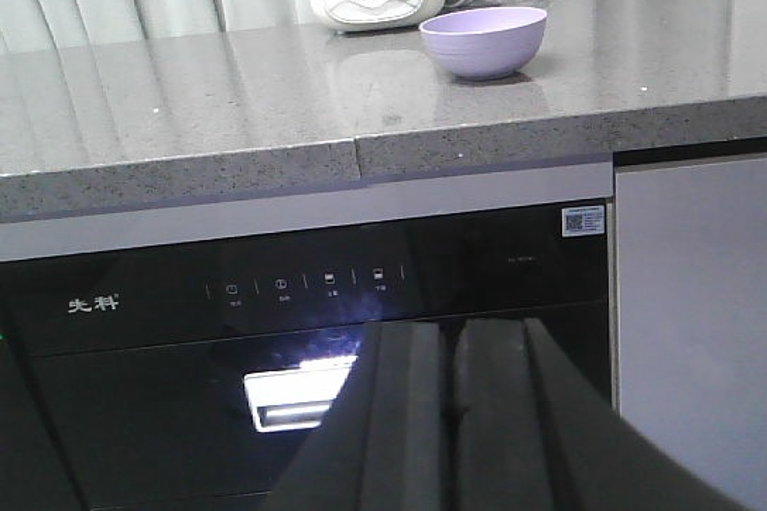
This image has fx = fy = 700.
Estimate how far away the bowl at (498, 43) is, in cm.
71.2
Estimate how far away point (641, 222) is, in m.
0.654
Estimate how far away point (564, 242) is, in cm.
66.6
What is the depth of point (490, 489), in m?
0.077
